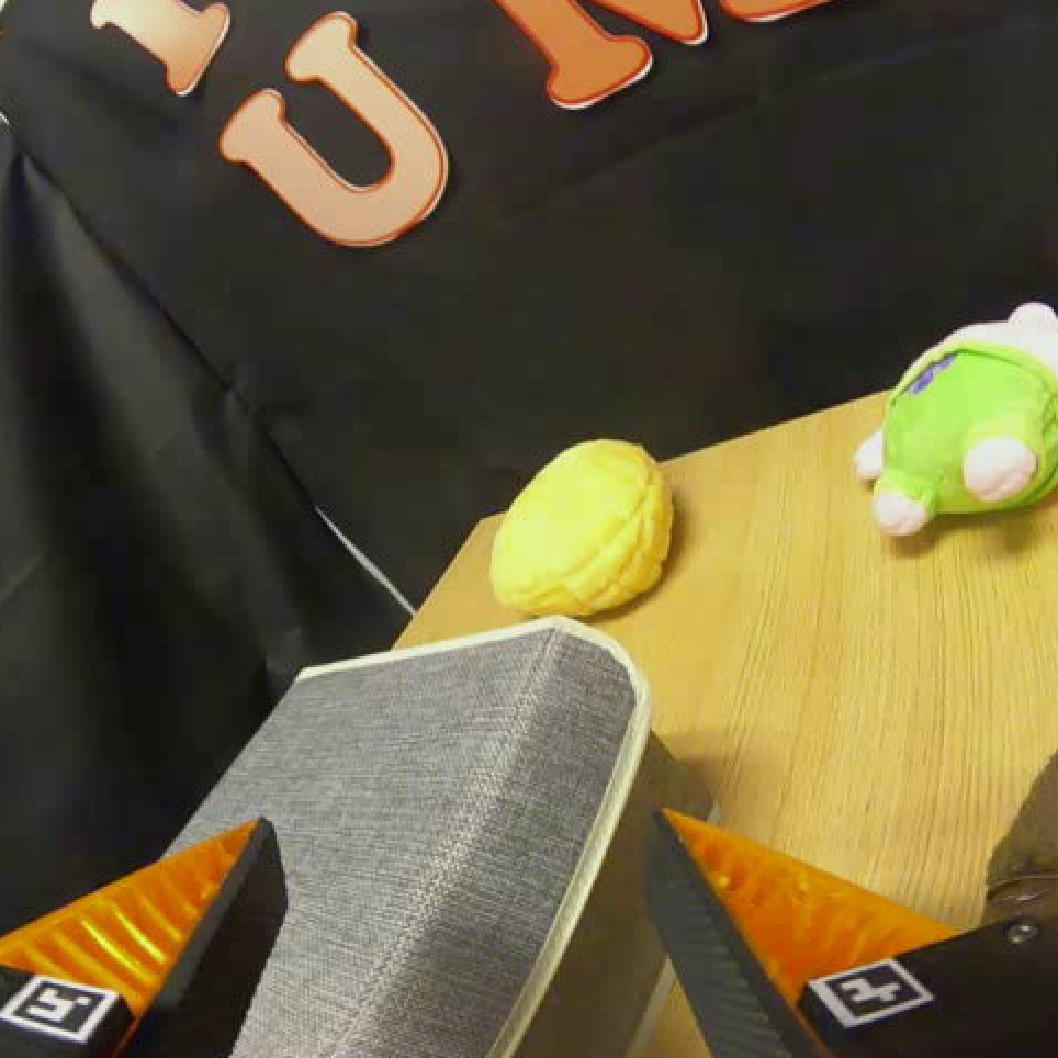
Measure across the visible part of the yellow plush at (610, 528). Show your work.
Actual size ≈ 13.7 cm
Opposite edges: (503, 523), (670, 531)
Apparent size = √((670 − 503)² + (531 − 523)²) = 167 px
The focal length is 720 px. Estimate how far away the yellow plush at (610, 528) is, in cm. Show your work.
Depth = focal length × actual size ÷ apparent size = 720 × 13.7 ÷ 167 = 59.1 cm
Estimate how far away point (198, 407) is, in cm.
101.0
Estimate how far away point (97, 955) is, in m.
0.084
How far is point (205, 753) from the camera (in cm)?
93.6
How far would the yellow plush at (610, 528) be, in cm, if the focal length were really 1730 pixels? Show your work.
Depth = focal length × actual size ÷ apparent size = 1730 × 13.7 ÷ 167 = 141.9 cm
